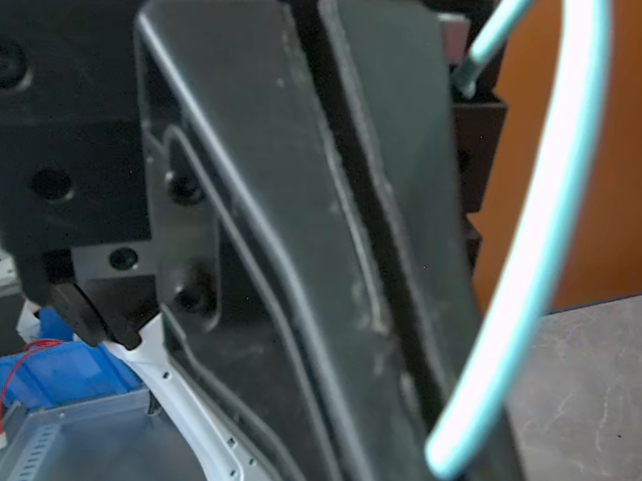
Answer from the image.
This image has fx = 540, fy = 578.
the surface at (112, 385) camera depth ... 913 millimeters
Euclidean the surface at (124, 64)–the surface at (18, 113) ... 18 millimeters
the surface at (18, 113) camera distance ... 86 millimeters
